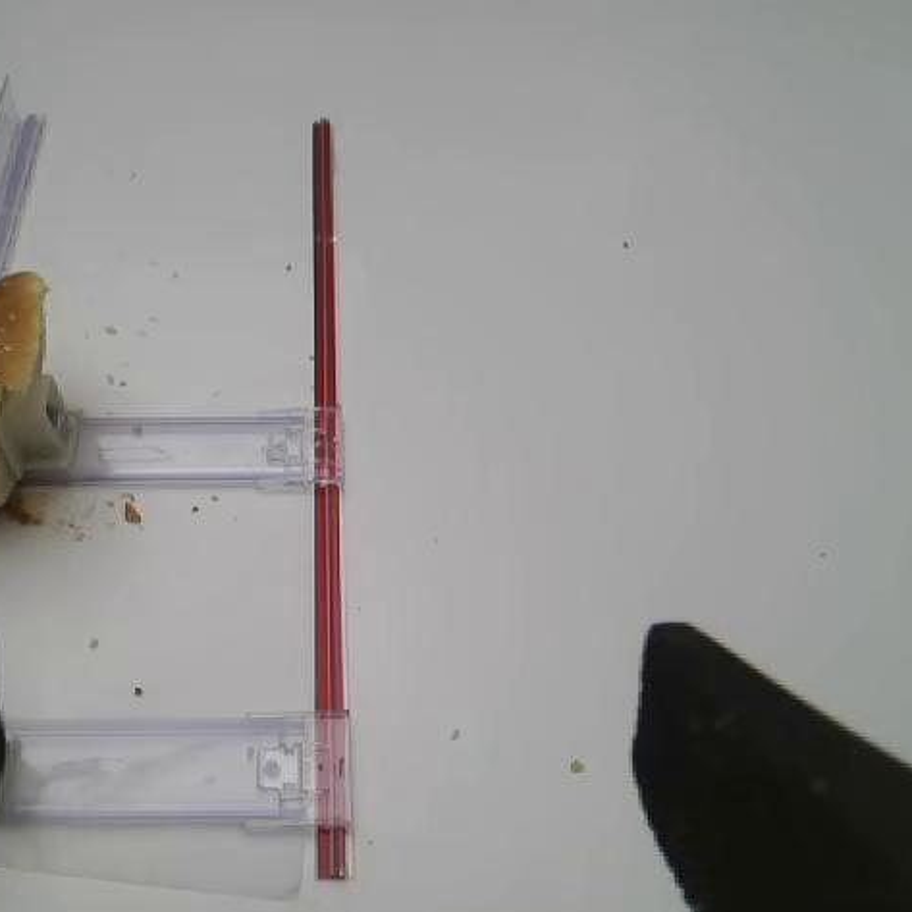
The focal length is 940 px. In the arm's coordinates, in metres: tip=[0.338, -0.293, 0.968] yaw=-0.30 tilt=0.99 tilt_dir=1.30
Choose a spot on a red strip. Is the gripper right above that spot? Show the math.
Red strip: pixel (328, 616)
Spot straight below the gripper: below the picture
Gap right in the picture ≈ -0.006 m
Gap up in the picture ≈ 0.109 m
Picture right, in the arm's axes = (cos(yaw), sin(yaw)) = (cos(-0.30), sin(-0.30)) = (0.955, -0.296)
Picture up, in the arm's axes = (-sin(yaw), cos(yaw)) = (0.296, 0.955)
Move = gap right × picture right + gap up × picture up = -0.006 × (0.955, -0.296) + 0.109 × (0.296, 0.955) = (0.027, 0.106) m
Goal = tip + move = (0.338, -0.293) + (0.027, 0.106) = (0.365, -0.187) m
Distance to move = √(0.027² + 0.106²) = 0.109 m
Lined up (within 0.02 m)? 0.109 ≥ 0.02, so no
